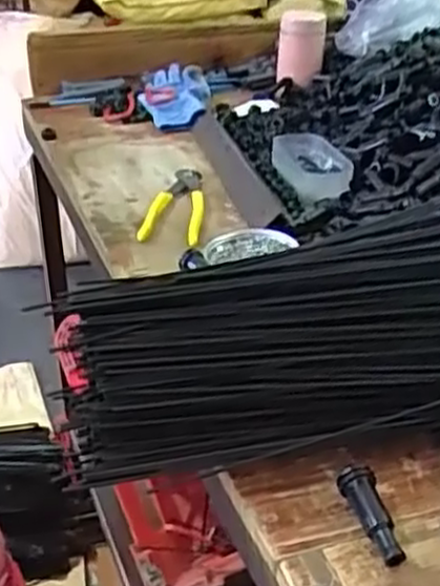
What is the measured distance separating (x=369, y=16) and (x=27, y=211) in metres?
1.193

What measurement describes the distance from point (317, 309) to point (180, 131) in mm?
558

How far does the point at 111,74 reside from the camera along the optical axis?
3.806 ft

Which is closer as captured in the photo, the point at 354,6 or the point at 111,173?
the point at 111,173

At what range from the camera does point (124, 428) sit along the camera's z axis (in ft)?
1.629

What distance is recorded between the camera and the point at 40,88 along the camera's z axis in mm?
1128

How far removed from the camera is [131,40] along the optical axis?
114.6 centimetres

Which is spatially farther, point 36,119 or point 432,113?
point 36,119

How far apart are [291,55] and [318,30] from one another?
0.047m

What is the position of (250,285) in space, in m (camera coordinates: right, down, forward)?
(0.021, -0.005, 0.540)

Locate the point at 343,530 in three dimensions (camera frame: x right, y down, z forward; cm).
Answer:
(7.6, 14.6, 47.6)

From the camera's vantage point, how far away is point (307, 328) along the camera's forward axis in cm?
52.9

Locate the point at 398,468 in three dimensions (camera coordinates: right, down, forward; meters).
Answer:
(0.120, 0.118, 0.522)

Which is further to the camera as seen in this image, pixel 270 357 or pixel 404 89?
pixel 404 89

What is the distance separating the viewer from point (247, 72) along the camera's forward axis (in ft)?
3.905

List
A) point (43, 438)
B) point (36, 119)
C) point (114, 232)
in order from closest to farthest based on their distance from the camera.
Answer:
1. point (114, 232)
2. point (36, 119)
3. point (43, 438)

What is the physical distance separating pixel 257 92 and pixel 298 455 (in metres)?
0.768

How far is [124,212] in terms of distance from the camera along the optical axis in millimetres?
854

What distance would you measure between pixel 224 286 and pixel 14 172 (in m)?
1.661

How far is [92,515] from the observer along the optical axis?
4.460 ft

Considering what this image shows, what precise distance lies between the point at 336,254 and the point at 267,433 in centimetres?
13.9

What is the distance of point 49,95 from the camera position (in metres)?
1.158

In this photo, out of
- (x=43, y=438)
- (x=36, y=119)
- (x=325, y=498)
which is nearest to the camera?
(x=325, y=498)
